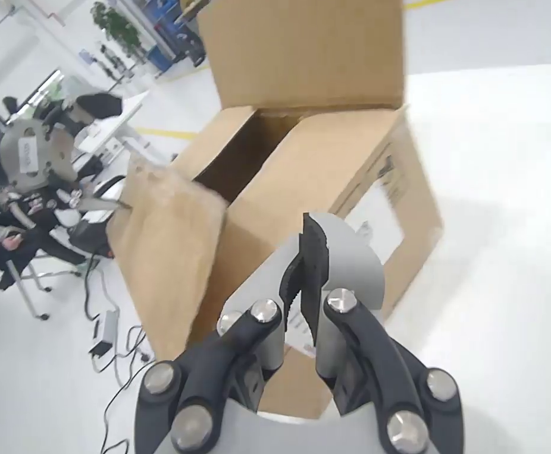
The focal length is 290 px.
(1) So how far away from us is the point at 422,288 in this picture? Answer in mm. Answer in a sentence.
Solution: From the lens, the point at 422,288 is about 265 mm away.
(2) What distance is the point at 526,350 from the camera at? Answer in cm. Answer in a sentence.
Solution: The z-distance from the camera to the point at 526,350 is 18.8 cm.
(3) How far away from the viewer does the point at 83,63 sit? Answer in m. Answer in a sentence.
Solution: The z-distance from the camera to the point at 83,63 is 5.461 m.
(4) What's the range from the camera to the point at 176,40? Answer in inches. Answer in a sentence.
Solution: Seen from the camera, the point at 176,40 lies at a depth of 192.2 in.
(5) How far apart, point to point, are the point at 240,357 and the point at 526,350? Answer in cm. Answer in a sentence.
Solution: The actual distance between the point at 240,357 and the point at 526,350 is close to 23.9 cm.
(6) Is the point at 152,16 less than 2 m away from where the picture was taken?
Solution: No
